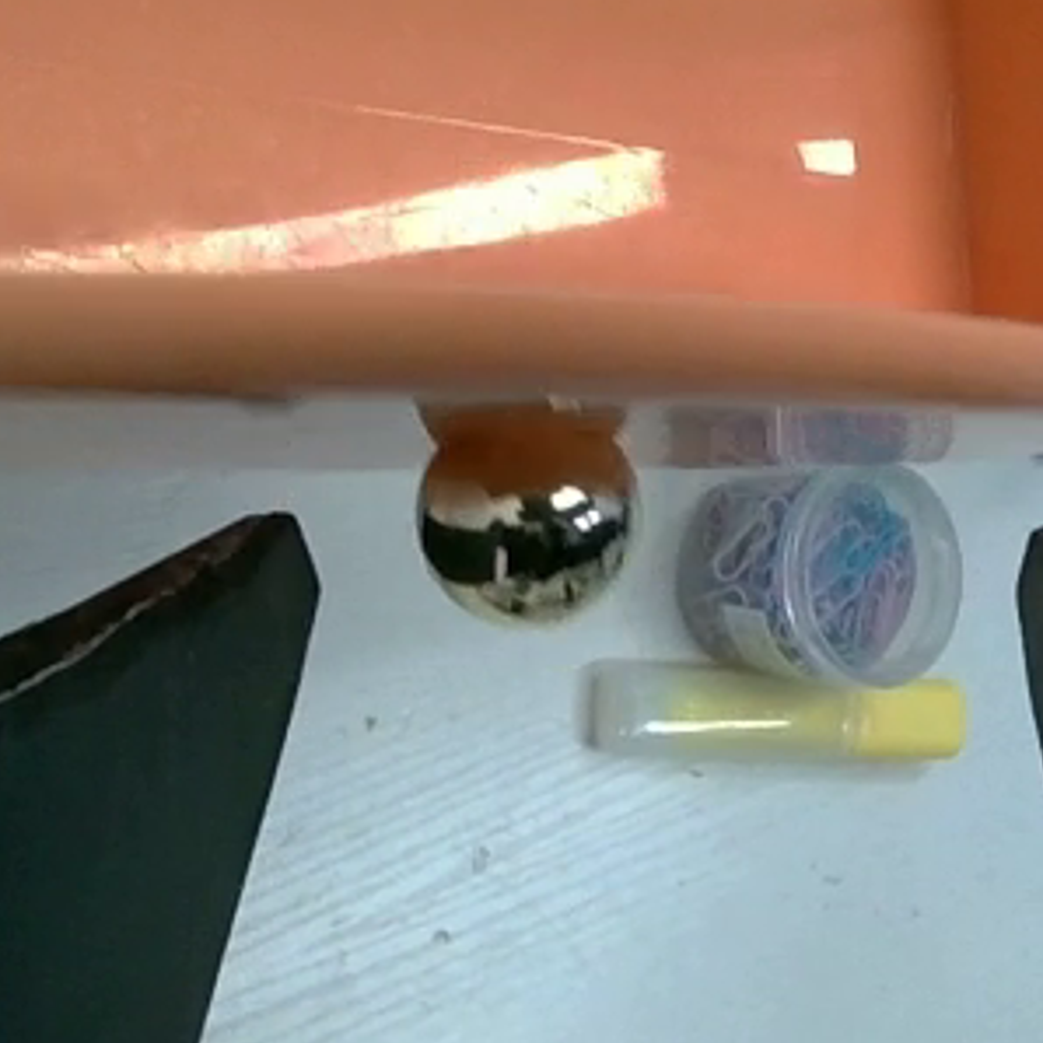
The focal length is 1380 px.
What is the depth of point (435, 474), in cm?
13.6
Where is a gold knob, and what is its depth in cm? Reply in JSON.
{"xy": [530, 516], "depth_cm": 13.3}
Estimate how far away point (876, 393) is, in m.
0.119
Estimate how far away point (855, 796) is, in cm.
40.8
